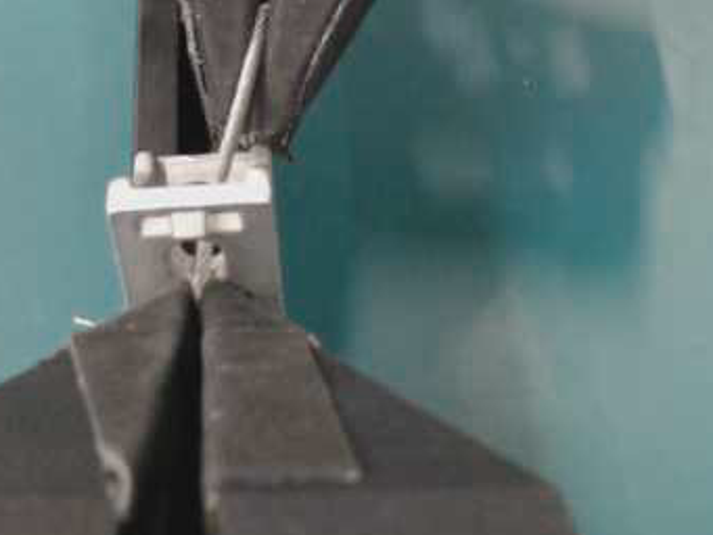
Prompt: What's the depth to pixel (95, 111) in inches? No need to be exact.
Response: 10 inches

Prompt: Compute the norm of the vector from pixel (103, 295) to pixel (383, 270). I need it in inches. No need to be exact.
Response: 2 inches

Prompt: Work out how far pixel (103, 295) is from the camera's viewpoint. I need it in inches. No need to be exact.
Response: 9 inches

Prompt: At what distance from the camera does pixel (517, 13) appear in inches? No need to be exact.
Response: 10 inches

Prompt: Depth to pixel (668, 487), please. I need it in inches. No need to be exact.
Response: 8 inches

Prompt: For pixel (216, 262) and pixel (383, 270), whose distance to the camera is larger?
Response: pixel (383, 270)

